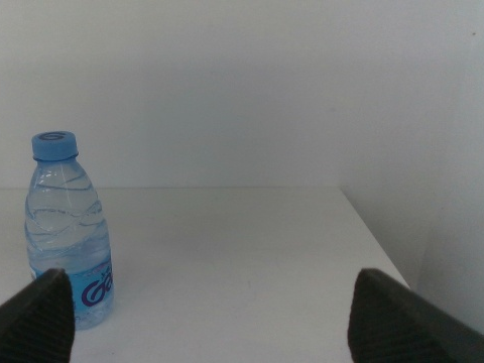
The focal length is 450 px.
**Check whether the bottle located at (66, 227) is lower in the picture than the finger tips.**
No

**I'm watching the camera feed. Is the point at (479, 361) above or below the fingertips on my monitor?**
Below

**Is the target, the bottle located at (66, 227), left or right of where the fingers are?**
Left

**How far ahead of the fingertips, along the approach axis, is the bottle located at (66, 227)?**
8.3 inches

